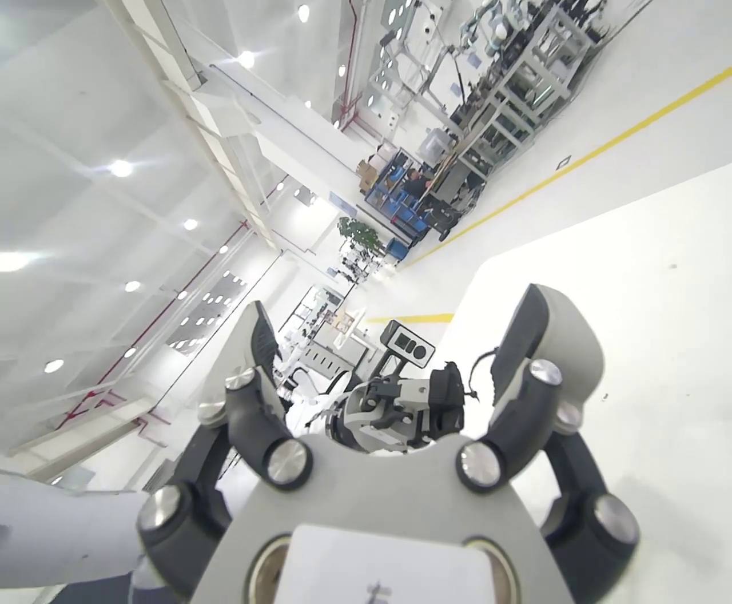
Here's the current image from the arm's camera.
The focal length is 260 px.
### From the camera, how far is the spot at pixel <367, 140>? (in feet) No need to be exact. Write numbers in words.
twenty-one feet

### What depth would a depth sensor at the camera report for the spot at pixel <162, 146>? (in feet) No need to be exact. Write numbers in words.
fifteen feet

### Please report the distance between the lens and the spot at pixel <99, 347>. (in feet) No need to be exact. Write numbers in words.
seventeen feet

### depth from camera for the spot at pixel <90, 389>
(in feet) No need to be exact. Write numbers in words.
seventeen feet

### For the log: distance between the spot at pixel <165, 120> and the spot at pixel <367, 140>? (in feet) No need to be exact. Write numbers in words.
thirteen feet

